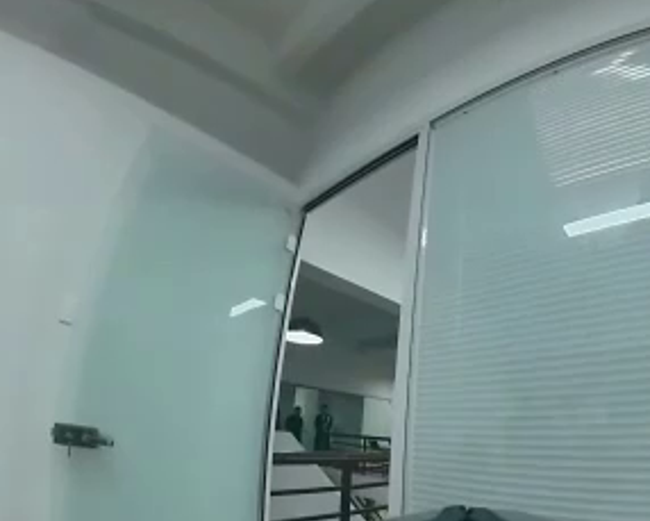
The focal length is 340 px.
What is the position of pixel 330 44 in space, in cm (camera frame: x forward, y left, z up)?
(248.7, 5.0, 156.2)

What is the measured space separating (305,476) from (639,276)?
2150mm

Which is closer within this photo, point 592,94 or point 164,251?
point 592,94

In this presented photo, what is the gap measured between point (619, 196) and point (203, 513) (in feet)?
6.45

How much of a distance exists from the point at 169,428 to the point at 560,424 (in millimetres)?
1520

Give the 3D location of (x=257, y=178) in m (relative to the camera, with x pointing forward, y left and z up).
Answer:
(2.085, 0.384, 0.460)

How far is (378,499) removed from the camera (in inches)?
88.35

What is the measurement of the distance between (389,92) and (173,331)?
162.0cm

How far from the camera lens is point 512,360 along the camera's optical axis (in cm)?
72.8

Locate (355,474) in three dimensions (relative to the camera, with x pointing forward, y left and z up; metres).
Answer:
(2.222, -0.131, -1.529)

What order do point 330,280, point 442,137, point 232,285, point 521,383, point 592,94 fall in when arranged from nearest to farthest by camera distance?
1. point 521,383
2. point 592,94
3. point 442,137
4. point 232,285
5. point 330,280

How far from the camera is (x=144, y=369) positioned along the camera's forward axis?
1466 mm

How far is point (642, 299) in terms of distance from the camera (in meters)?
0.52

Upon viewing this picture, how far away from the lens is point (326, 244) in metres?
2.48

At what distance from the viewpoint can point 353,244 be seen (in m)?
2.63

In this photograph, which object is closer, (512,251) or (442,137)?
(512,251)

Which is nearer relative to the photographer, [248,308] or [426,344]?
[426,344]

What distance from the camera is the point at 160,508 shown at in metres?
1.27

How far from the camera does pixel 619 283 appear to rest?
22.90 inches

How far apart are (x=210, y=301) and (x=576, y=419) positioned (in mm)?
1599

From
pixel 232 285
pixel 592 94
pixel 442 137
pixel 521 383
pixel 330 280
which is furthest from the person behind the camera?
pixel 330 280

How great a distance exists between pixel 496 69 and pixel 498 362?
1.21m

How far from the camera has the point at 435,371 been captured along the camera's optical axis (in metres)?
0.91
